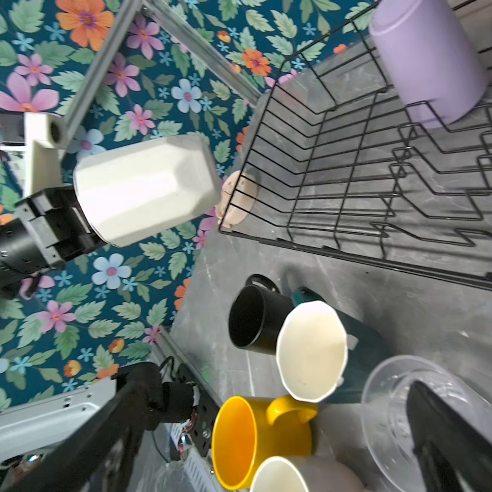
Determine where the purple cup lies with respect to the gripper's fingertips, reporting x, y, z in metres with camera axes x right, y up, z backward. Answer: (0.165, 0.208, -0.184)
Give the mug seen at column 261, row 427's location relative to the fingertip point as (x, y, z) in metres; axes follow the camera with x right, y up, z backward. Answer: (-0.011, -0.137, -0.194)
